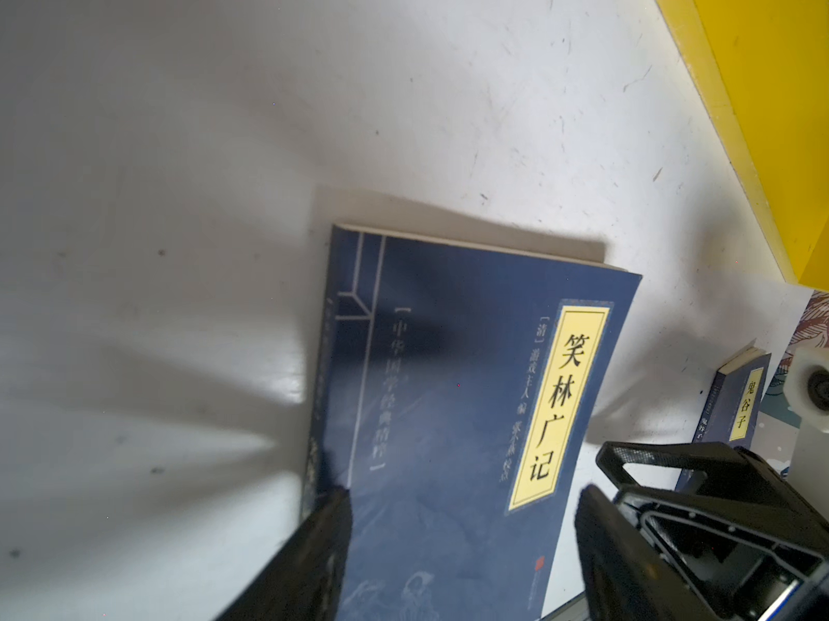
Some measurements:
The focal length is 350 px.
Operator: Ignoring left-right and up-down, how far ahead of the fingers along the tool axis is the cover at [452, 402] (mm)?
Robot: 29 millimeters
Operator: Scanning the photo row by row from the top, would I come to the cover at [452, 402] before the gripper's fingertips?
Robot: yes
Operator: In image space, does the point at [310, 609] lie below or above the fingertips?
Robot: below
